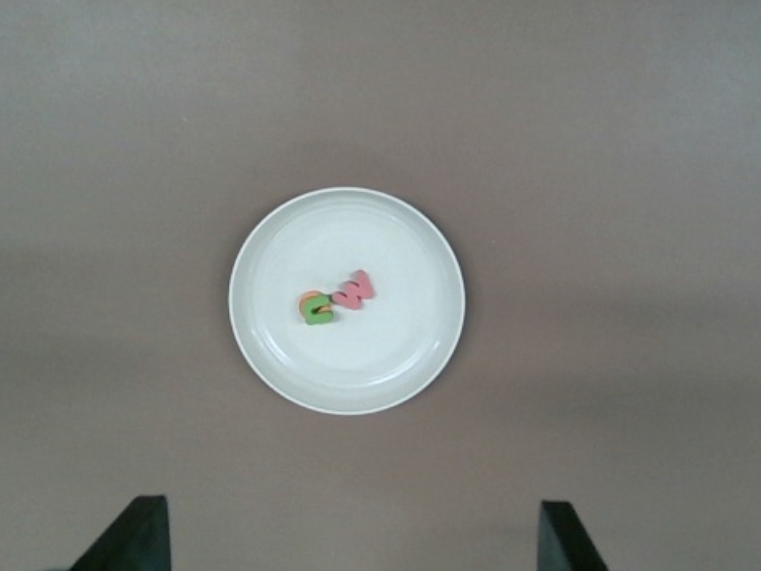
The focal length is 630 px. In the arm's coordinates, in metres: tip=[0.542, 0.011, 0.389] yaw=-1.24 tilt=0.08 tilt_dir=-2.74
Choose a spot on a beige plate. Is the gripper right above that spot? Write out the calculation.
Beige plate: pixel (270, 264)
Spot straight below the gripper: (380, 266)
Offset right in the picture: about -0.093 m
Offset up in the picture: about 0.004 m
Picture right, in the arm's axes = (cos(yaw), sin(yaw)) = (cos(-1.24), sin(-1.24)) = (0.325, -0.946)
Picture up, in the arm's axes = (-sin(yaw), cos(yaw)) = (0.946, 0.325)
Move = offset right * picture right + offset up * picture up = -0.093 * (0.325, -0.946) + 0.004 * (0.946, 0.325) = (-0.026, 0.089) m
Target = tip + move = (0.542, 0.011) + (-0.026, 0.089) = (0.516, 0.100) m
Length of the move = sqrt((-0.026)^2 + 0.089^2) = 0.093 m
Lined up (within 0.02 m)? 0.093 >= 0.02, so no
